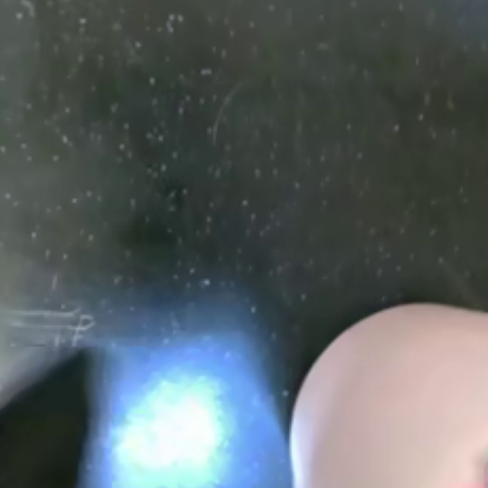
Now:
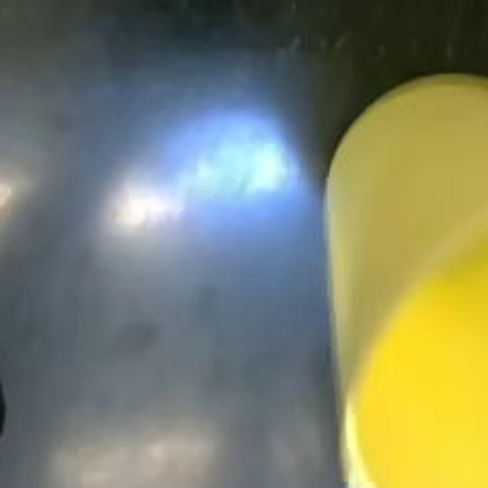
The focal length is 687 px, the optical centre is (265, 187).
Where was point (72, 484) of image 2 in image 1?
out of view
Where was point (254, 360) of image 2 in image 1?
out of view
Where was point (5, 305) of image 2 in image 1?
out of view
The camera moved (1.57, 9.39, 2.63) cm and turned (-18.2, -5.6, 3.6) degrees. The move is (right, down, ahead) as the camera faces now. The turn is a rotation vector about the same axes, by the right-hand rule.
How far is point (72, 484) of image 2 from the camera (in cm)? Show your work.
Same point in image 1: out of view, so can't triangulate
Depth ≈ 19.9 cm
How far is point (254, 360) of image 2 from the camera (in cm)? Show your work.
Same point in image 1: out of view, so can't triangulate
Depth ≈ 19.3 cm
